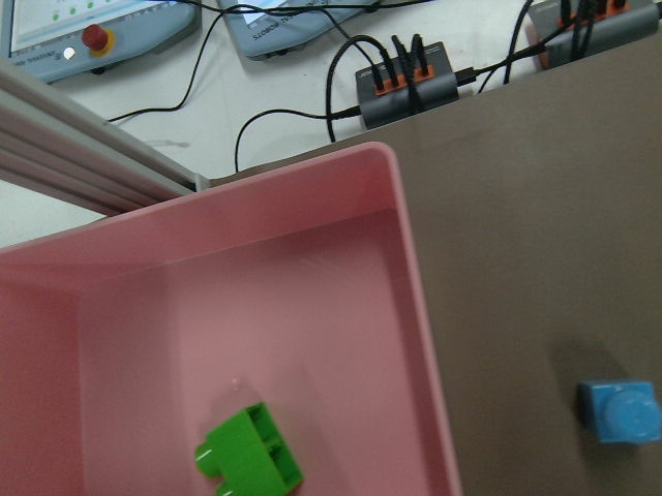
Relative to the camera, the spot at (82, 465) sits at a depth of 15.7 in.
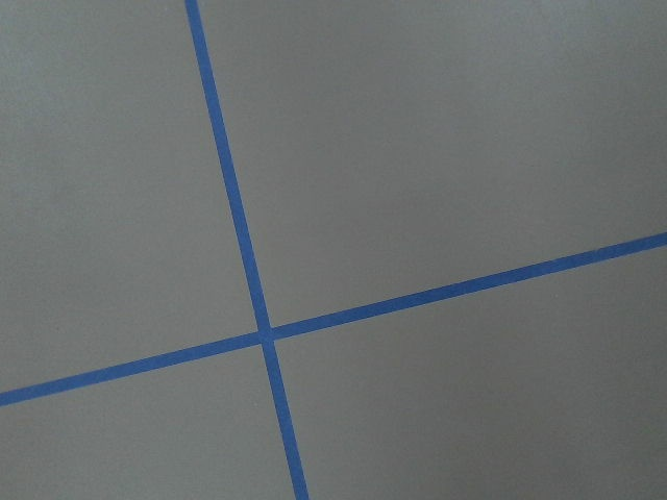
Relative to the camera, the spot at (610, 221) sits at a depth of 15.1 in.
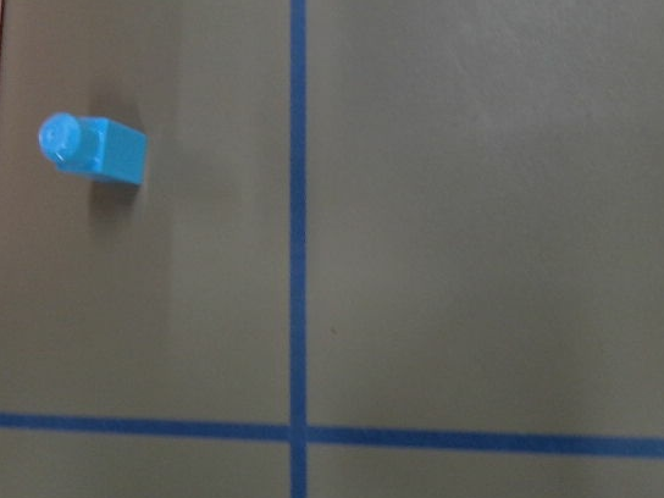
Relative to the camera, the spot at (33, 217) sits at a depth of 14.8 in.
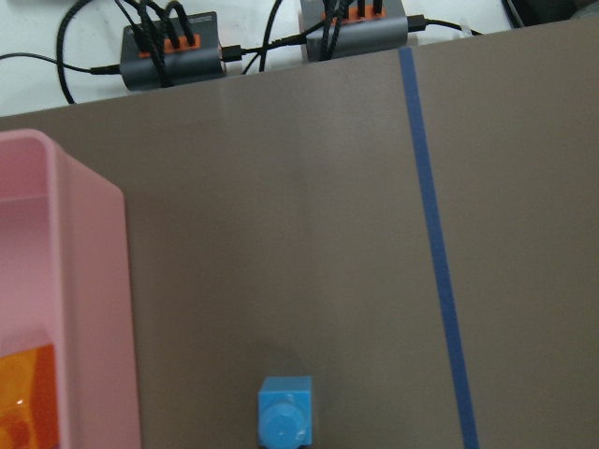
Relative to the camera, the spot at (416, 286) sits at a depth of 11.8 in.
